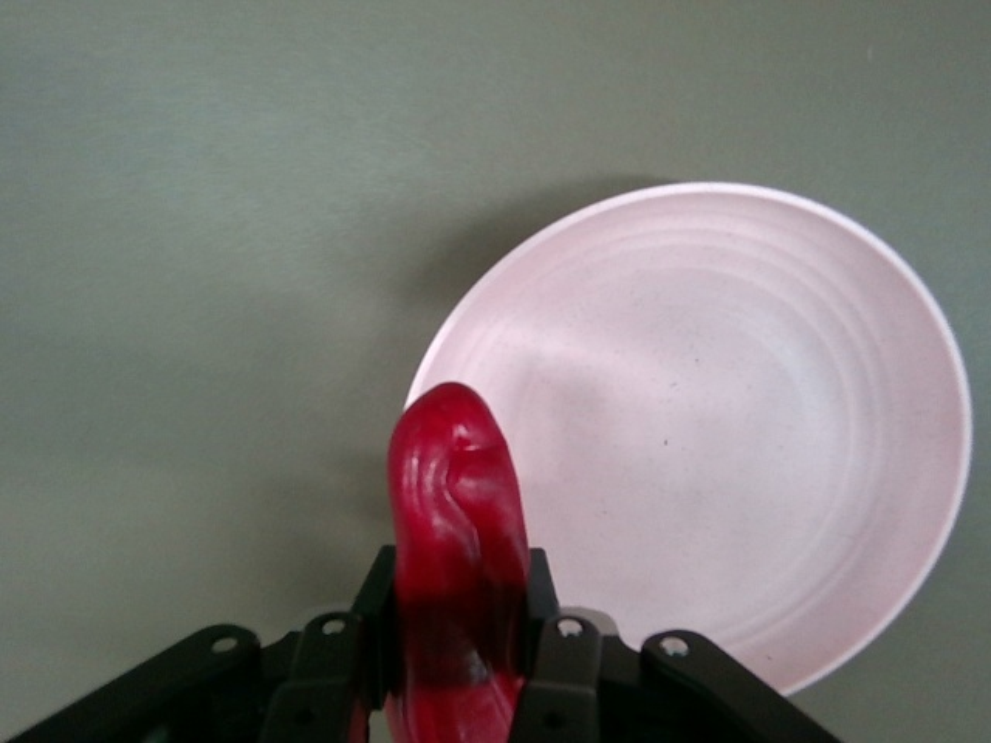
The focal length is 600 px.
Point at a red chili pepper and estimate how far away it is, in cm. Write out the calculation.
Location: (462, 553)
Opposite edges: (397, 562), (528, 562)
Apparent size = 528 - 397 = 131 px
Actual size ~ 2.9 cm
Depth = focal length * actual size / apparent size = 600 * 2.9 / 131 = 13.3 cm
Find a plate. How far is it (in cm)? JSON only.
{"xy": [720, 378], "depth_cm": 21.7}
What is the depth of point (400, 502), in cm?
12.8
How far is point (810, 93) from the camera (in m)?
0.201
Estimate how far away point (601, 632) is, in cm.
12.3
